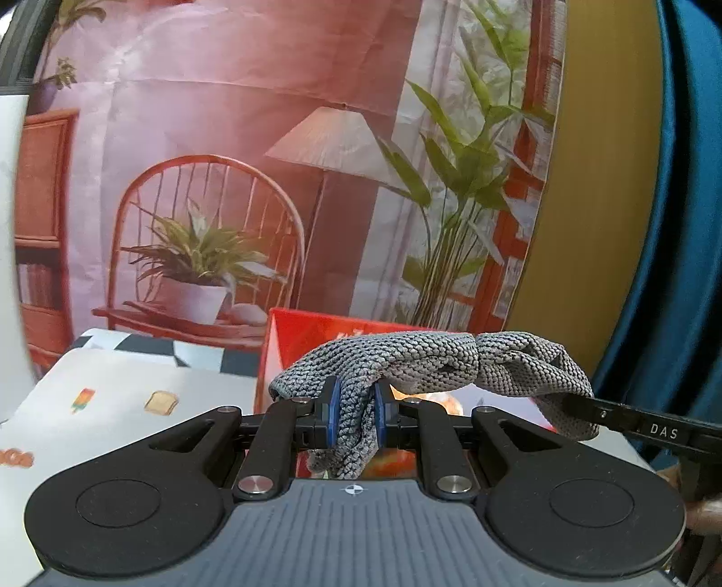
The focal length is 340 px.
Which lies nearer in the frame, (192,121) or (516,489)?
(516,489)

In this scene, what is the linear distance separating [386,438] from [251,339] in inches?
25.15

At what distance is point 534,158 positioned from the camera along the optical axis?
0.645m

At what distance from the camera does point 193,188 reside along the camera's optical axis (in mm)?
557

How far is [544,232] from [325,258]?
20.54 inches

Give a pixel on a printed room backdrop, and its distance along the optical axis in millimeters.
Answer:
[270, 158], 566 millimeters

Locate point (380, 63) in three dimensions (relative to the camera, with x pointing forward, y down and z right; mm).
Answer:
(526, -463, 50)

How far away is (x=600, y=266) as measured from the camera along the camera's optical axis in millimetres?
651

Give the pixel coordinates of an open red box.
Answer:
(307, 334)

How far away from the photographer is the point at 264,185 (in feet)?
1.913

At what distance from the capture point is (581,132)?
23.48 inches

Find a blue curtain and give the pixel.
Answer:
(676,226)

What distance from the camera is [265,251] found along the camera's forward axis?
0.631 meters

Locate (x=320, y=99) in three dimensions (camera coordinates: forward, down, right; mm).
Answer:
(538, -378, -64)

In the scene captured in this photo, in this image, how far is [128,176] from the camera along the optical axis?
1.688 ft

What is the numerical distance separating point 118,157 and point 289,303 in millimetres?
476

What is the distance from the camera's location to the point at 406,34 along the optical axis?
0.507 meters

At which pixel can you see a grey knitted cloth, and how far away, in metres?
[432, 366], 0.158 metres

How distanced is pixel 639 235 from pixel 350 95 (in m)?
0.729

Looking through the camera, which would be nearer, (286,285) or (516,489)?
(516,489)

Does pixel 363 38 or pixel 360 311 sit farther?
pixel 360 311
